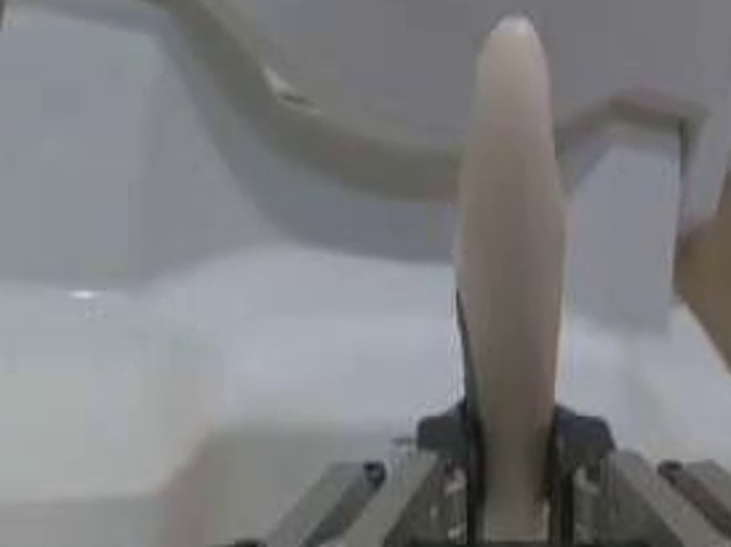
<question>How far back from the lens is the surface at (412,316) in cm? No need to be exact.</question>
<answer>38 cm</answer>
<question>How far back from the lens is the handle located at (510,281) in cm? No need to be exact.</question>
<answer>16 cm</answer>
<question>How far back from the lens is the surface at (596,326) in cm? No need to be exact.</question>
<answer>42 cm</answer>
